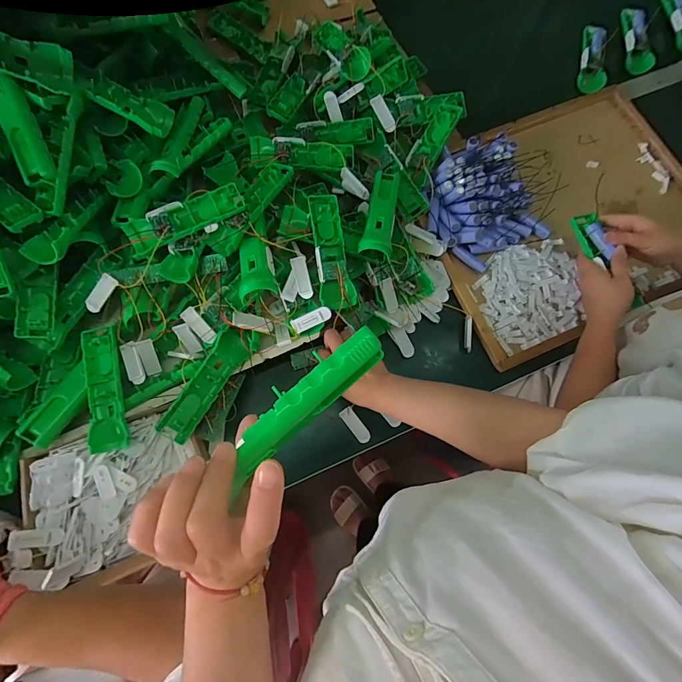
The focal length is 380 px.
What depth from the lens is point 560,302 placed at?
59.2 centimetres

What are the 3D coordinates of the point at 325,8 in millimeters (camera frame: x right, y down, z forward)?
(-26, -561, 645)

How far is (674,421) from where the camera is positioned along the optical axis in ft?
0.815

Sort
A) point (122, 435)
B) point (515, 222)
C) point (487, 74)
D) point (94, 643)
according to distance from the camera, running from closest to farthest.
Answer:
1. point (94, 643)
2. point (122, 435)
3. point (515, 222)
4. point (487, 74)

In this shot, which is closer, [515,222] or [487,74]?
[515,222]

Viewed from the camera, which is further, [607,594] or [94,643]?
[94,643]

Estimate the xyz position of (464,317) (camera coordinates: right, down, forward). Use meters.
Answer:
(0.190, -0.036, 0.588)

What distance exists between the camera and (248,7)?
637 mm

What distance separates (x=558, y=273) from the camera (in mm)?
590

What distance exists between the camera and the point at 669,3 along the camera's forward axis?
57.4cm

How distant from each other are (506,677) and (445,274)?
1.638 feet

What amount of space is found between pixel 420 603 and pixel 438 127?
0.605 m

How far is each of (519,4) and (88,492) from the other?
117.5 cm

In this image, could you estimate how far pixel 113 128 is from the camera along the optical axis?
0.495 meters

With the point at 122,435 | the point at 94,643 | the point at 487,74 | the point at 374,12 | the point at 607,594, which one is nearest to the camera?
the point at 607,594

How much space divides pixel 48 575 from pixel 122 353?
0.828ft

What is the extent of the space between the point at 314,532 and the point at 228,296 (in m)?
0.894

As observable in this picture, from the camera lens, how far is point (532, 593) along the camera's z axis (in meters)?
0.213

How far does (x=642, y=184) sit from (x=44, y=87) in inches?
31.63

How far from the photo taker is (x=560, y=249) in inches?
23.89

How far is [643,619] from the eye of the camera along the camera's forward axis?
0.572ft

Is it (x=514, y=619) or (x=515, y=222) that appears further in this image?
(x=515, y=222)

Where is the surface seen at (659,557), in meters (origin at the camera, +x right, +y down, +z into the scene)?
(0.156, 0.106, 0.187)
